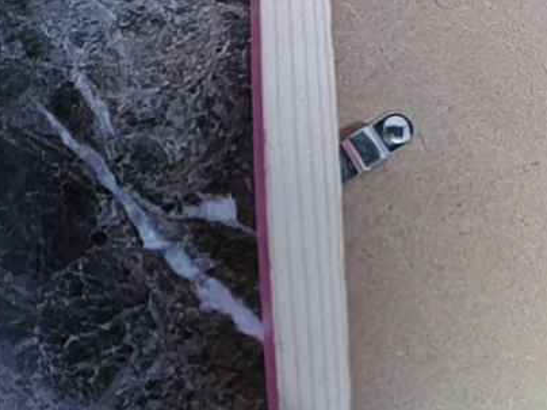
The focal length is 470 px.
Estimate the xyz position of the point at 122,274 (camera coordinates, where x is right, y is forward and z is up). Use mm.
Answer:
(-33, 98, -15)

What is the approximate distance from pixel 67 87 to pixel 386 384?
0.100 metres

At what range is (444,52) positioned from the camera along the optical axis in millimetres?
103

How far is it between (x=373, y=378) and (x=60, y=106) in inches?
3.71

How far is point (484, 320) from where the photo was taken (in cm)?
10.0

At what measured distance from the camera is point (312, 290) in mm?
83

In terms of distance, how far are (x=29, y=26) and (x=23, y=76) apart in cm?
1.3

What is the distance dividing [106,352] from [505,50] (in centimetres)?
12.2

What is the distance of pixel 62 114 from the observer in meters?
0.098

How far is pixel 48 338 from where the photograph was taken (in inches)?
3.73

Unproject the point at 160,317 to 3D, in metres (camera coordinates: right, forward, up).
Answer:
(-0.025, 0.099, -0.024)

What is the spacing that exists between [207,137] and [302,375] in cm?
5.5

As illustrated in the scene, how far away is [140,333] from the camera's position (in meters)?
0.098

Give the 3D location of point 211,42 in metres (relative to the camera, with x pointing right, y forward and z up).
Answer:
(-0.015, 0.104, 0.038)

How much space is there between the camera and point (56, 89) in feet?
0.323

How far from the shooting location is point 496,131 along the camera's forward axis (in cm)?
10.3

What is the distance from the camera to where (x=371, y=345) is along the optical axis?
97 mm

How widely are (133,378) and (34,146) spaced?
0.188 ft
